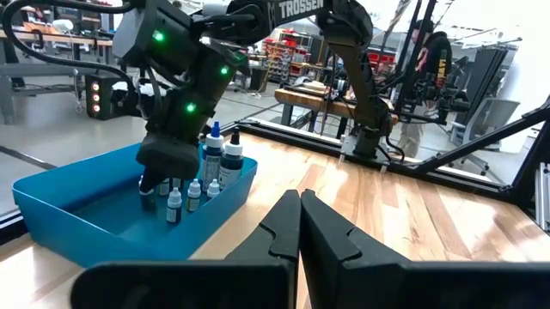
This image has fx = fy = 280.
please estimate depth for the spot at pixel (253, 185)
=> 54 centimeters
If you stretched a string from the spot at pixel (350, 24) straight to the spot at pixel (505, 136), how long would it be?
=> 52 centimeters
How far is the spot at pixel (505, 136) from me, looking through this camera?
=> 68 centimeters
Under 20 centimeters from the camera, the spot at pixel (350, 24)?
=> no
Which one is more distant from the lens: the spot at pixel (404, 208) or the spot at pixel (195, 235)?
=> the spot at pixel (404, 208)
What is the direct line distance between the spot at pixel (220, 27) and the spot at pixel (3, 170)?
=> 244 centimeters
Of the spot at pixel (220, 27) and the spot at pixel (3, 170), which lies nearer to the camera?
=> the spot at pixel (220, 27)
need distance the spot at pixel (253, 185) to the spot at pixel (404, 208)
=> 31 centimeters
